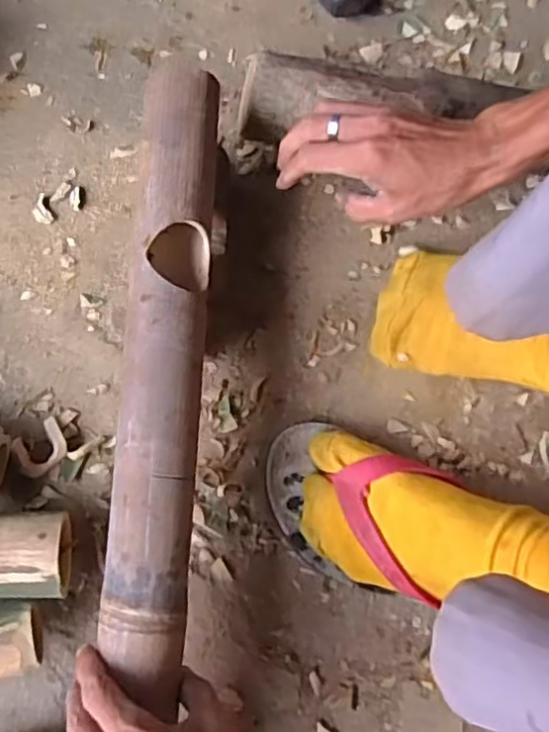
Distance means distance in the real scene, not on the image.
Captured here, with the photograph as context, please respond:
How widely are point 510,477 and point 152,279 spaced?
30.8 centimetres

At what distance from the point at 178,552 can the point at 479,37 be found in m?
0.507

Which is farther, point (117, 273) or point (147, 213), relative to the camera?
point (117, 273)

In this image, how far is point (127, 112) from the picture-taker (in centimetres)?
55.4

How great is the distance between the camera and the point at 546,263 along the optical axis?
363 mm

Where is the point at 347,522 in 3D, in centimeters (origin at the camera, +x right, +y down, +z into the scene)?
(4.3, 10.4, 49.1)

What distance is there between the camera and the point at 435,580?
0.492 metres

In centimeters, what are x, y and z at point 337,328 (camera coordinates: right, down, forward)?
(4.4, -3.2, 55.3)

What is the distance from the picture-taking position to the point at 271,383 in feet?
1.764

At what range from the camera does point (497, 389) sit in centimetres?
56.4

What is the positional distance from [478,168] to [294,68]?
0.164m

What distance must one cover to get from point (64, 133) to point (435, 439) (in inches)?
15.20

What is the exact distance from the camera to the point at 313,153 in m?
0.461

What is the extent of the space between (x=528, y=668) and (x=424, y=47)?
0.517 m

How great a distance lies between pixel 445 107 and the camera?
0.528m

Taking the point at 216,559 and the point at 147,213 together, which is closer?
the point at 147,213

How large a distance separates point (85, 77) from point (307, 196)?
219 mm

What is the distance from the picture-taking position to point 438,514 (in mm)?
477

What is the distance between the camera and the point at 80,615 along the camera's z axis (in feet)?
1.589

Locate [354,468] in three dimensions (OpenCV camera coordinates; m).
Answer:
(0.049, 0.068, 0.495)
